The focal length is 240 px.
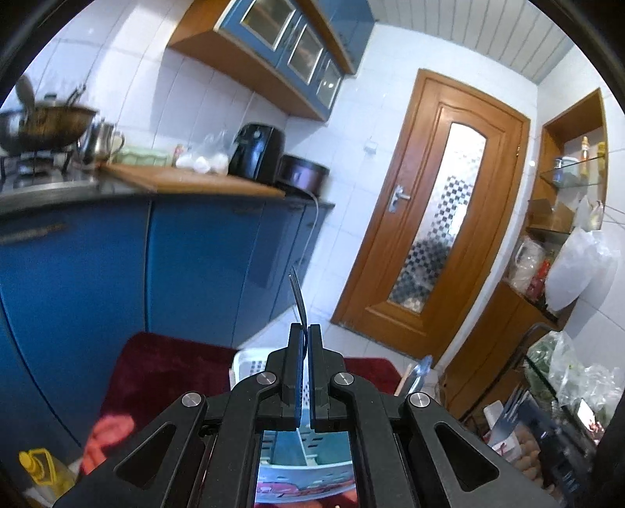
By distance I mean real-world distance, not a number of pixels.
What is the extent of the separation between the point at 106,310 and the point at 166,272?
0.652 feet

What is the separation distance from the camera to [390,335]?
5.194 feet

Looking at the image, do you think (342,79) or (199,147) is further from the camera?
(342,79)

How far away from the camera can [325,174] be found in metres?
1.353

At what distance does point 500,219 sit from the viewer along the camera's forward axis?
1.150 m

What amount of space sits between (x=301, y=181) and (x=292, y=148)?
1.461ft

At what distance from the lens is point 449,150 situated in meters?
1.200

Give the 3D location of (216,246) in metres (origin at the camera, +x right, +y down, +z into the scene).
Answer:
(-0.282, -0.065, 0.715)

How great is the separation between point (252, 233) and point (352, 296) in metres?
0.978

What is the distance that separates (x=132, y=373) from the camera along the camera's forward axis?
0.915 feet

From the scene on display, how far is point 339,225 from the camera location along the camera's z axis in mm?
1576

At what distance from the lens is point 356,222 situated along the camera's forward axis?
1.532 metres

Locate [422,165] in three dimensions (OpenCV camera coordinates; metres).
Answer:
(0.717, -0.639, 1.286)

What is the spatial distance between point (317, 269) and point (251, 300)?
2.279 ft

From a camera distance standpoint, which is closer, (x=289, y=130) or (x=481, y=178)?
(x=481, y=178)

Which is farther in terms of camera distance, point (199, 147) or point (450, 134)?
point (450, 134)

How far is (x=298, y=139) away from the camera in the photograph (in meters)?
1.538

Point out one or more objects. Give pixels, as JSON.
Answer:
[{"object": "pale blue utensil caddy", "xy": [304, 449]}, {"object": "steel fork", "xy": [299, 297]}]
